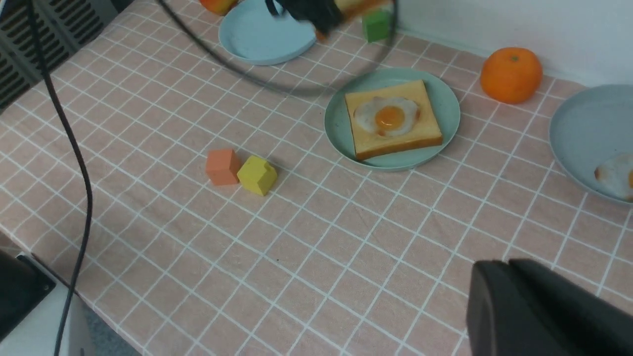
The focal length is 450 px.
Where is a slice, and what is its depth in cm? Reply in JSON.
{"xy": [374, 145], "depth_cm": 59.5}
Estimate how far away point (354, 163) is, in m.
0.61
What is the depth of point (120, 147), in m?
0.70
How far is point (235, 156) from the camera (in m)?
0.61
